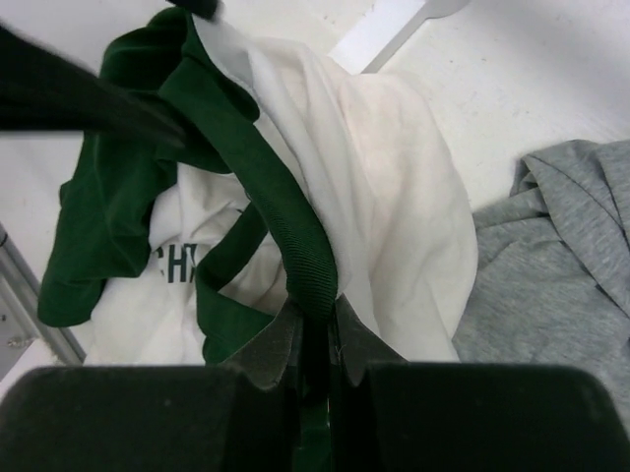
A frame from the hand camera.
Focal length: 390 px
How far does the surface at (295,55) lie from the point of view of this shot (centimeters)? Around 24.6 centimeters
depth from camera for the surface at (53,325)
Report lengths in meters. Around 0.309 meters
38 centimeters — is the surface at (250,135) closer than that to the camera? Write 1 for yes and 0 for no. 1
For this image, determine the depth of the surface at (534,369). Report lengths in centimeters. Around 3.4 centimeters
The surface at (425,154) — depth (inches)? Around 9.1 inches
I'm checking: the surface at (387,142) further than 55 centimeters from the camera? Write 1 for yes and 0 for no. 0
